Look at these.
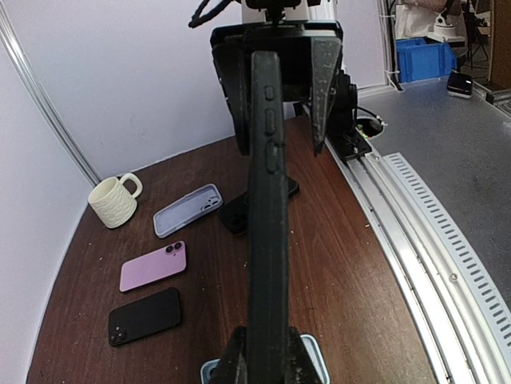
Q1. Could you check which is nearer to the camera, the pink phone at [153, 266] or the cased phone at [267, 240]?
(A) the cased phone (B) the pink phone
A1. A

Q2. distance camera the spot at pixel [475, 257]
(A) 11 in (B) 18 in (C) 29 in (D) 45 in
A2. A

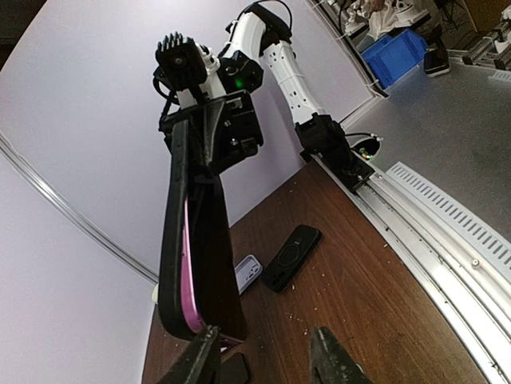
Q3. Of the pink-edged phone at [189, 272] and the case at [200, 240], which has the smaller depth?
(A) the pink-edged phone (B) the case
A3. A

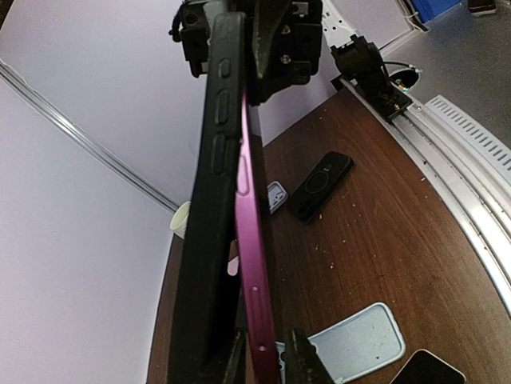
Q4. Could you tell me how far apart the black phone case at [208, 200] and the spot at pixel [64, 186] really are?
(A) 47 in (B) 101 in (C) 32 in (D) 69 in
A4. C

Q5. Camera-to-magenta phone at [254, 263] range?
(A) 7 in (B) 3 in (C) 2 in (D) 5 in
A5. B

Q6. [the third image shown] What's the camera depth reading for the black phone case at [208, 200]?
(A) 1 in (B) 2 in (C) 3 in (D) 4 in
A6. C

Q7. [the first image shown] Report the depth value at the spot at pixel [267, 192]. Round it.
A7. 3 in.

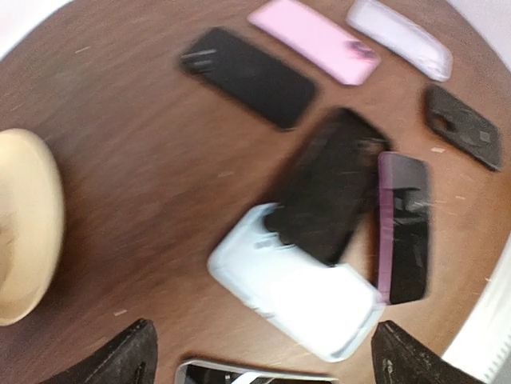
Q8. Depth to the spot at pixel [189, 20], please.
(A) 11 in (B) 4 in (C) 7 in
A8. A

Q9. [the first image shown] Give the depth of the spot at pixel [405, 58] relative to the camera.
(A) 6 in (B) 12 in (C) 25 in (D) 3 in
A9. C

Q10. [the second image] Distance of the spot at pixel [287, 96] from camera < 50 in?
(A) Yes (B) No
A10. A

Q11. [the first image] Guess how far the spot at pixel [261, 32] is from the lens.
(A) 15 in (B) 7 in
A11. B

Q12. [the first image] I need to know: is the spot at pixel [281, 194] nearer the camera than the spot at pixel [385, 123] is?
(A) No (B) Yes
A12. B

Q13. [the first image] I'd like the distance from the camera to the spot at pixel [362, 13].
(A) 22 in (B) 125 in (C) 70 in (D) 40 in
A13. A

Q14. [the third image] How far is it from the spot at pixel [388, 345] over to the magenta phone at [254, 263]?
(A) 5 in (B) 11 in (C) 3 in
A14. B

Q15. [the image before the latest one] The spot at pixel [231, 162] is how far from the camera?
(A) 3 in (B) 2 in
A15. A

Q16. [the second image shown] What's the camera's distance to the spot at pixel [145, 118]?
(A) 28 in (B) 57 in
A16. A

